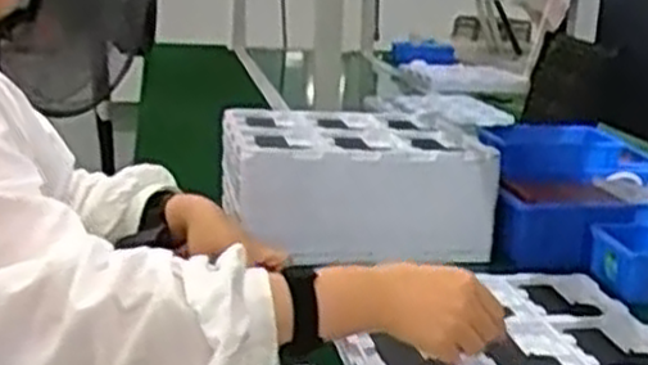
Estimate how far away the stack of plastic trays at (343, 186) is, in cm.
124.8
